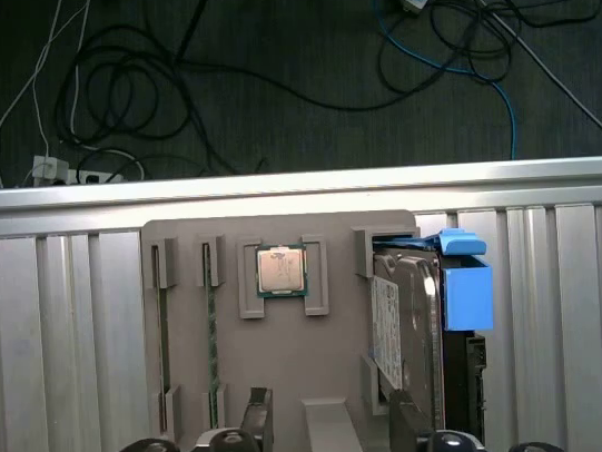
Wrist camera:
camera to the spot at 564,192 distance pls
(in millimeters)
That's 349 mm.
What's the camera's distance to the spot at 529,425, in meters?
Looks like 0.342 m.
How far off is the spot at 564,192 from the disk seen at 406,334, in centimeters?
approx 21.6 cm
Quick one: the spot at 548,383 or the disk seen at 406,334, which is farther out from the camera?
That's the spot at 548,383.
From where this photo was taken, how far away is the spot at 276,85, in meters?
Its depth is about 1.188 m.
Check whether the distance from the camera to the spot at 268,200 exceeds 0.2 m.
Yes
